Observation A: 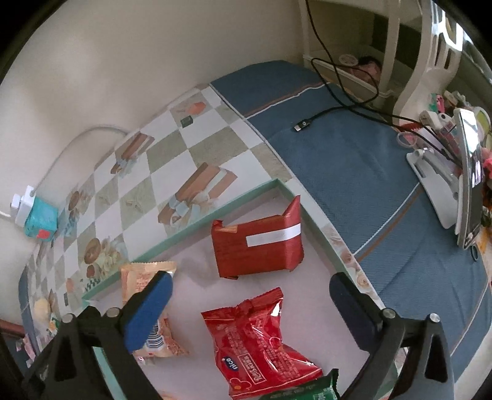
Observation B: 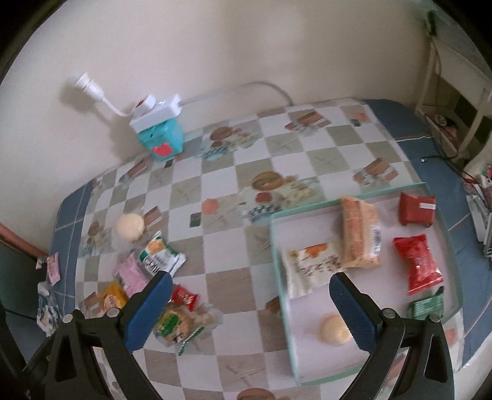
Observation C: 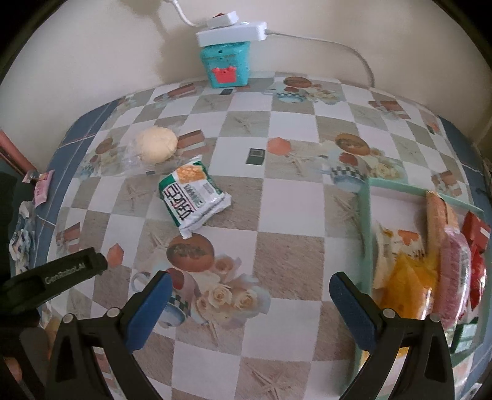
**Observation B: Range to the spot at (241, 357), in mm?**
The spot at (241, 357) sits about 195 millimetres away.

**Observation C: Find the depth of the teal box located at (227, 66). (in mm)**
The depth is 236 millimetres.

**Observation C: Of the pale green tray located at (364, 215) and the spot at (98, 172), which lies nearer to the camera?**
The pale green tray located at (364, 215).

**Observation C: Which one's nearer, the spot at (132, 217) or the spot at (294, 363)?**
The spot at (294, 363) sits closer.

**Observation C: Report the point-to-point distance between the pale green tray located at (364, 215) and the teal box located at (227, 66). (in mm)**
Just about 298 millimetres.

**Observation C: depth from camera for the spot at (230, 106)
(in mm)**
The depth is 257 millimetres.

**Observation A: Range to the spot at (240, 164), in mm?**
That's 207 millimetres.

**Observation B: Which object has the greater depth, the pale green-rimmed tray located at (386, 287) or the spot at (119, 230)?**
It's the spot at (119, 230).

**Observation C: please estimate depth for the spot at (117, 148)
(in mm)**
Maybe 253 millimetres.

